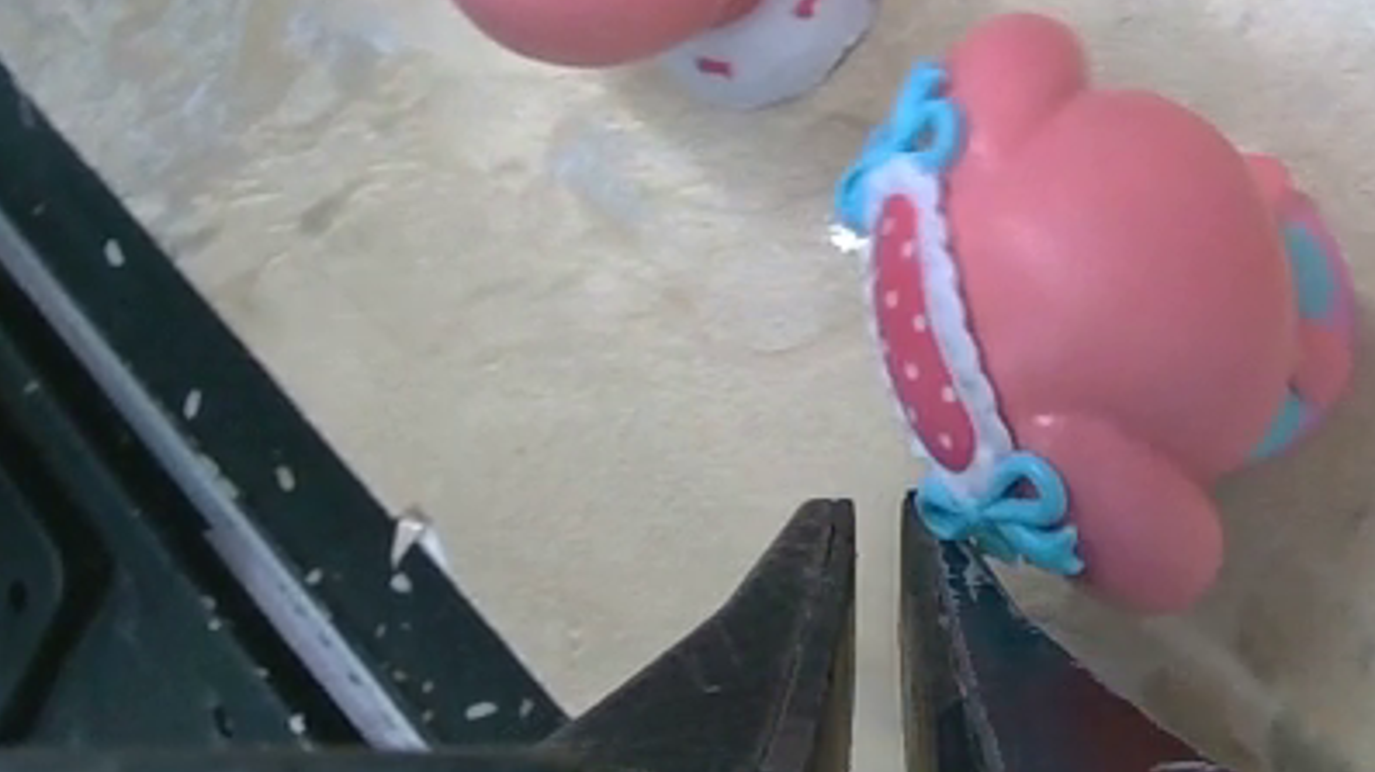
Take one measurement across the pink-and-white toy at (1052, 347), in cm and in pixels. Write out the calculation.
Actual span ≈ 4.5 cm
Opposite edges: (936, 530), (1199, 119)
Span in the image = √((1199 - 936)² + (530 - 119)²) = 488 px
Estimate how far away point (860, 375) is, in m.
0.185
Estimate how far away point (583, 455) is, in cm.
20.7
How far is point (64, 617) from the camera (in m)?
0.255
